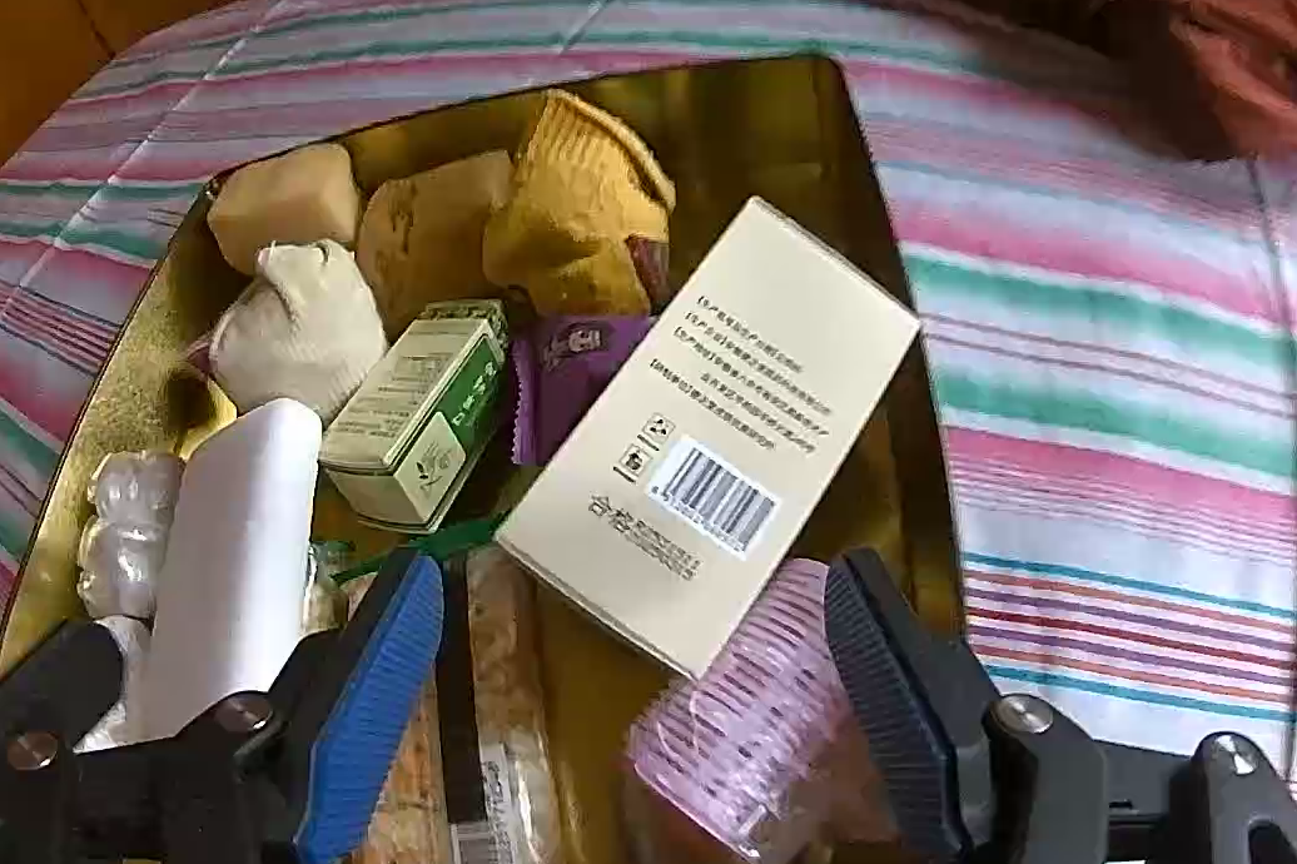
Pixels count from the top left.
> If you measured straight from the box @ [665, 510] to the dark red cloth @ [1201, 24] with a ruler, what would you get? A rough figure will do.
31 centimeters
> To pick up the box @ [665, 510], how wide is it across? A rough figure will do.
5 centimeters
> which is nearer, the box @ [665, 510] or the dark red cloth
the box
